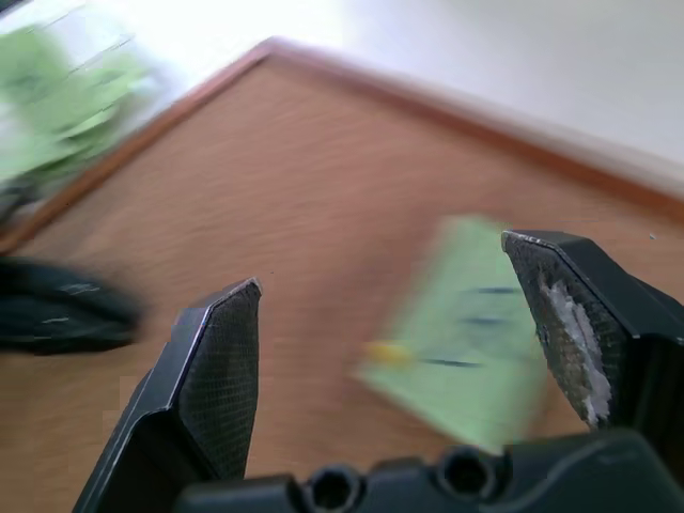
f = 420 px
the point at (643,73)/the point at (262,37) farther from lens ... point at (262,37)
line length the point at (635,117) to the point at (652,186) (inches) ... 1.4
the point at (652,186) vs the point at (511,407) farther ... point at (652,186)
